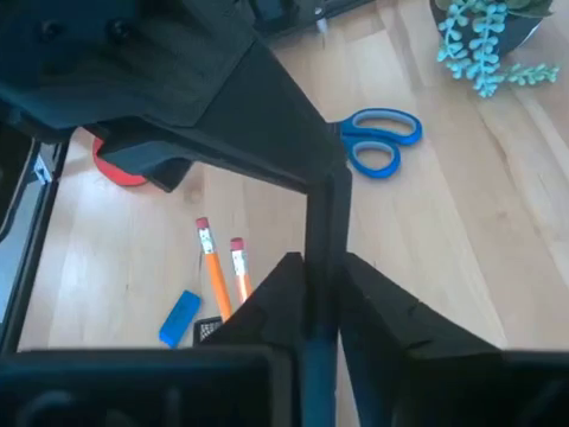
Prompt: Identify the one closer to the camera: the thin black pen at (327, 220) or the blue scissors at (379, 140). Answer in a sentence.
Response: Between the blue scissors at (379, 140) and the thin black pen at (327, 220), the nearer to the camera turns out to be the thin black pen.

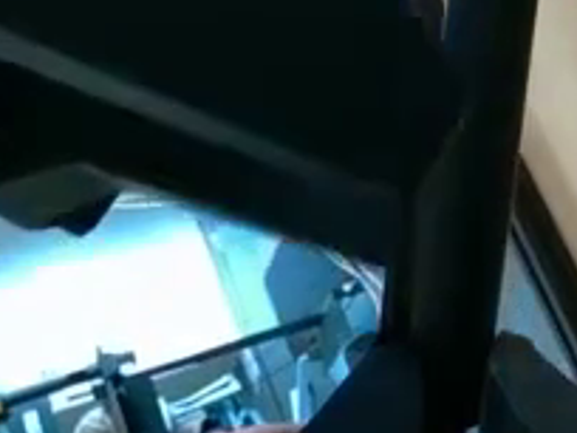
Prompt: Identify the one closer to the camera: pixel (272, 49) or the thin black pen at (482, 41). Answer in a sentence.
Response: Between the thin black pen at (482, 41) and pixel (272, 49), the nearer to the camera turns out to be pixel (272, 49).

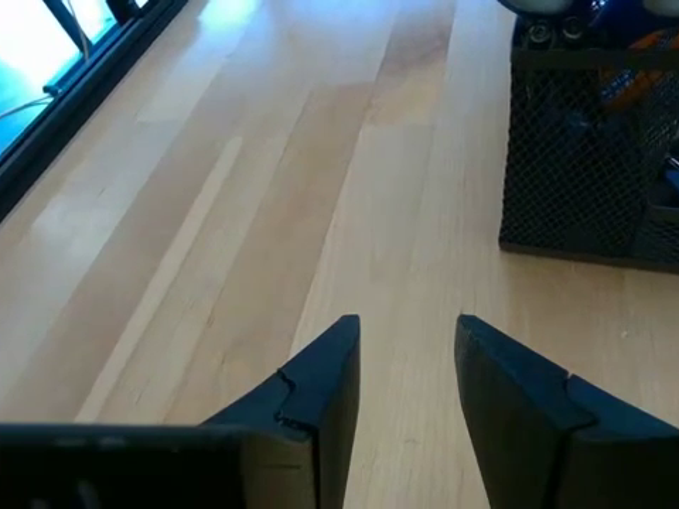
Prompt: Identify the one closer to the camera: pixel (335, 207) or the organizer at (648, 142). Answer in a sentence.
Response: Between the organizer at (648, 142) and pixel (335, 207), the nearer to the camera turns out to be the organizer at (648, 142).

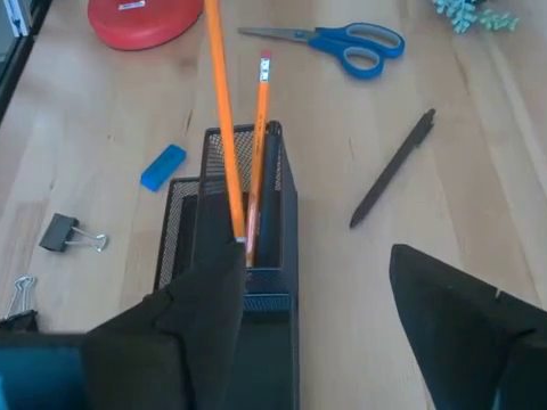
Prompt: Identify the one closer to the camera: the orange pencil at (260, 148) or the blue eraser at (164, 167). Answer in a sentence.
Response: Between the blue eraser at (164, 167) and the orange pencil at (260, 148), the nearer to the camera turns out to be the orange pencil.

